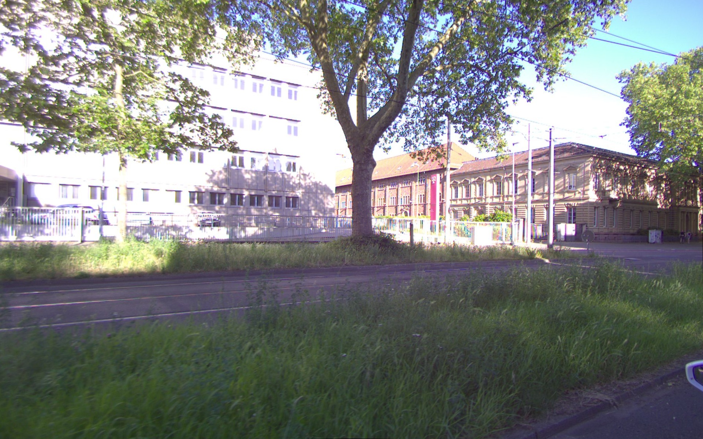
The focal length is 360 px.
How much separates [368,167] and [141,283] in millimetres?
9126

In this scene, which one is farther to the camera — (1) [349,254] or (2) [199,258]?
(1) [349,254]

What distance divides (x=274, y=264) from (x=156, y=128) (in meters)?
5.56

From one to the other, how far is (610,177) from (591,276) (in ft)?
163

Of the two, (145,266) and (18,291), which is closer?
(18,291)

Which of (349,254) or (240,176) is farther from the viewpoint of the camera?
(240,176)

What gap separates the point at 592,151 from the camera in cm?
4328

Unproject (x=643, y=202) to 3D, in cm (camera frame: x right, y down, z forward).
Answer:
(4117, -272, 5122)

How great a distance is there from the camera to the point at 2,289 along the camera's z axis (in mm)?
7418

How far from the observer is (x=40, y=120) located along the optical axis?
498 inches

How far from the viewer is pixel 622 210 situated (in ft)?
159

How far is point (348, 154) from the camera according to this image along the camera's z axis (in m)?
14.9

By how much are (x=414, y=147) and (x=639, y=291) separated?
1710 cm

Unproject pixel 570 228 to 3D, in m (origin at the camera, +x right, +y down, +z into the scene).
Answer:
(25.47, 0.70, 42.41)

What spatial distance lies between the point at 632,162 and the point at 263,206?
50335 millimetres

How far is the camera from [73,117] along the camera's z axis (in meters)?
12.0

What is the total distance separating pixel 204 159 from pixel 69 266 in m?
36.6

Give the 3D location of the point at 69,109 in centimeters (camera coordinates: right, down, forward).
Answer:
(-905, -344, 1144)

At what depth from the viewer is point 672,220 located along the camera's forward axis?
54.1 m

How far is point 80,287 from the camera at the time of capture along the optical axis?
769 centimetres

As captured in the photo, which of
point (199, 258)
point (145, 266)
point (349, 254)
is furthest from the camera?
point (349, 254)

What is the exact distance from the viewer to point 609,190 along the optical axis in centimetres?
4460

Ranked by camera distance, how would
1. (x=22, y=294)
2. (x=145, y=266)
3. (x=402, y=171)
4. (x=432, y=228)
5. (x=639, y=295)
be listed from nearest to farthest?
1. (x=639, y=295)
2. (x=22, y=294)
3. (x=145, y=266)
4. (x=432, y=228)
5. (x=402, y=171)
